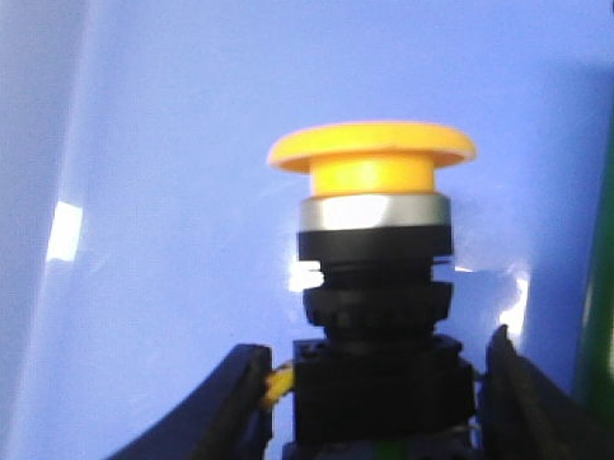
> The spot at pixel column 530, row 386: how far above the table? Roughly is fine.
0.08 metres.
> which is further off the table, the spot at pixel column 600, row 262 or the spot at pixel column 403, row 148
The spot at pixel column 403, row 148.
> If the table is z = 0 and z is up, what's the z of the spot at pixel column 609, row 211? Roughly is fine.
0.06 metres.
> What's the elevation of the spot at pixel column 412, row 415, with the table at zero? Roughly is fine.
0.08 metres.
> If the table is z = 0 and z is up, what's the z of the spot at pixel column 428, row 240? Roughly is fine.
0.07 metres.
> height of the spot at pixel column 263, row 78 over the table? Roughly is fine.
0.00 metres.
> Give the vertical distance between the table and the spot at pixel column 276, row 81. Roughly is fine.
0.00 metres.
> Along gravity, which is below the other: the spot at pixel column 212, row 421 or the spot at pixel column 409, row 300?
The spot at pixel column 409, row 300.
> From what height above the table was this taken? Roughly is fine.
0.18 metres.
